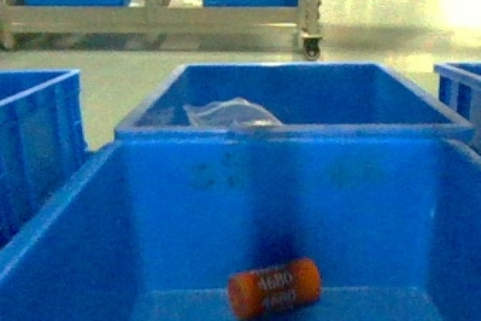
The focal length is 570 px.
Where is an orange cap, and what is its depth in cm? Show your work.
Location: (288, 286)
Edges: (231, 299), (320, 277)
Size in pixels = √((320 - 231)² + (299 - 277)²) = 92 px
True size ≈ 8.6 cm
Depth = focal length × true size / size in pixels = 570 × 8.6 / 92 = 53.3 cm
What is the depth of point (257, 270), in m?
0.524
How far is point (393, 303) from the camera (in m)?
0.551
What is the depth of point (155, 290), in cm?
56.3
